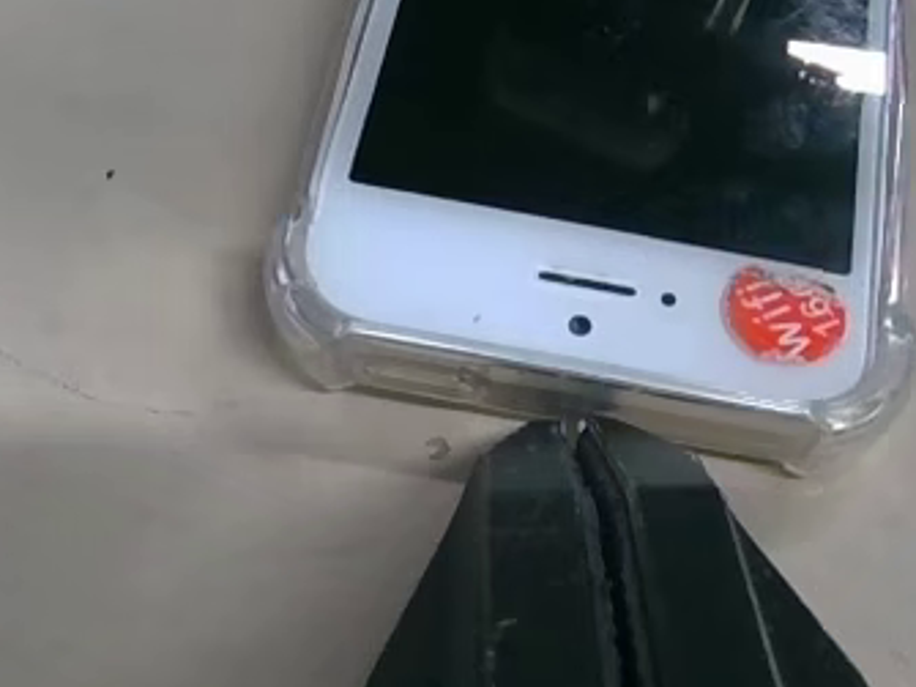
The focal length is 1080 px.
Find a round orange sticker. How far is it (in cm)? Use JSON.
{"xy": [786, 316], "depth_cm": 10.4}
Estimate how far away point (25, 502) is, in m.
0.101
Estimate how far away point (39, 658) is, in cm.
9.4
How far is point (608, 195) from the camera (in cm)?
10.9
